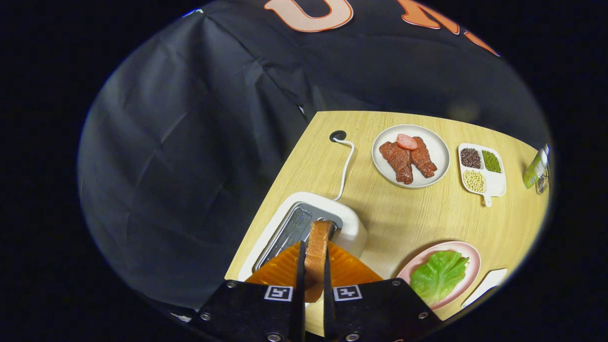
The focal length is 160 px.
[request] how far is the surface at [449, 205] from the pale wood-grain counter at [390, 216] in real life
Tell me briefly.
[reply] Looks like 5.7 in.
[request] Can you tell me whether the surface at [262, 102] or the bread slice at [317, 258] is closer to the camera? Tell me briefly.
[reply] The bread slice at [317, 258] is in front.
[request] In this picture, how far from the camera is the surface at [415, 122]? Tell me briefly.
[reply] Roughly 16.0 in from the viewpoint.
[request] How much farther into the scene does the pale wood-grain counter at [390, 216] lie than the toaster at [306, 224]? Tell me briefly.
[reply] It's 3.6 in deeper.
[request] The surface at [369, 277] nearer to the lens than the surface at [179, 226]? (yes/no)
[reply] Yes
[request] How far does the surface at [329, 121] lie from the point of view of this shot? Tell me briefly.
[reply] Around 23.0 in.
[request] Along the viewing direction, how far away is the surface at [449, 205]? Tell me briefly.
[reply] About 9.4 in.
